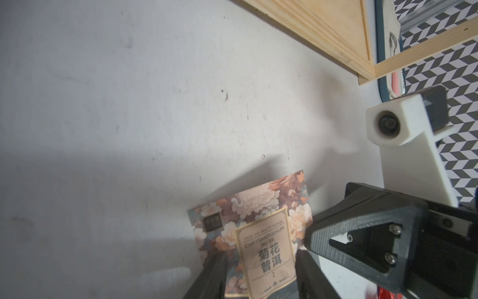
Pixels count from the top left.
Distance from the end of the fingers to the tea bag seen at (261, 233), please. 1.8 cm.
